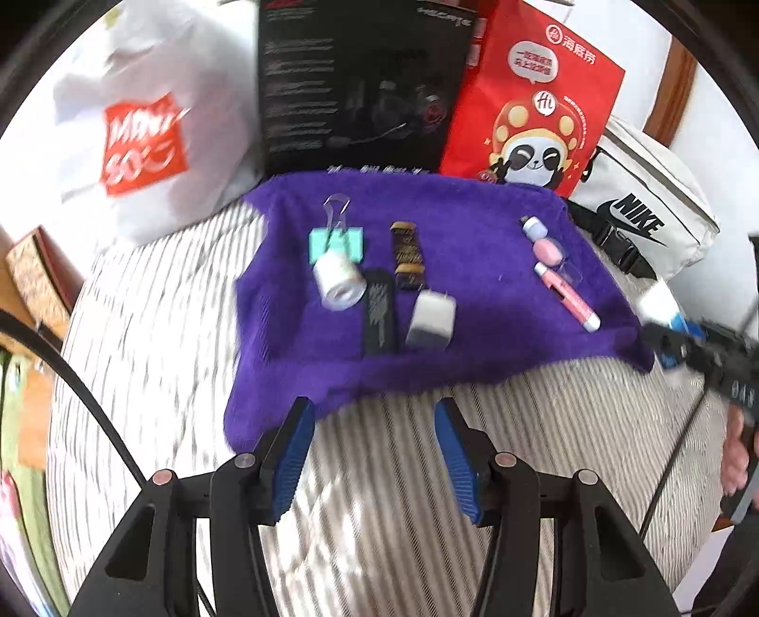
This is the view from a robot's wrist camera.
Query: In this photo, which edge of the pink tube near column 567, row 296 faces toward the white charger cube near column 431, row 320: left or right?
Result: left
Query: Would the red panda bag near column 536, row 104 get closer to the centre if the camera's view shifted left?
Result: no
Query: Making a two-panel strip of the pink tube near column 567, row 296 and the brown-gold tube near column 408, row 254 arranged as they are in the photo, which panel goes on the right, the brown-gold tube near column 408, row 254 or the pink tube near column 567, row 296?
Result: the pink tube
